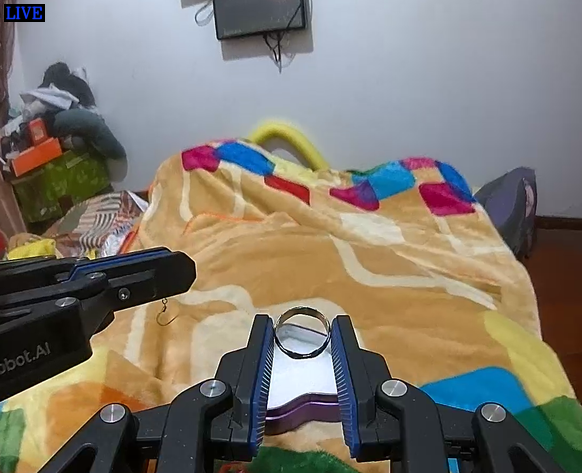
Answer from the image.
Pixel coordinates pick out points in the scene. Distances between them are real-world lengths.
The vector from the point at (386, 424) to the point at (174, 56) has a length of 1.7 m.
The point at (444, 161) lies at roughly 1.4 m from the camera.
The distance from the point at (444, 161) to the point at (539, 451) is 1.6 m.
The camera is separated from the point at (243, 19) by 1.2 m.
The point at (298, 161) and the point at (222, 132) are 0.4 m apart.
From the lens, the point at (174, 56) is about 1.4 m away.
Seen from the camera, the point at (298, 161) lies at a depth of 1.5 m.
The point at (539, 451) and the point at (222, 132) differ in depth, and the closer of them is the point at (539, 451).
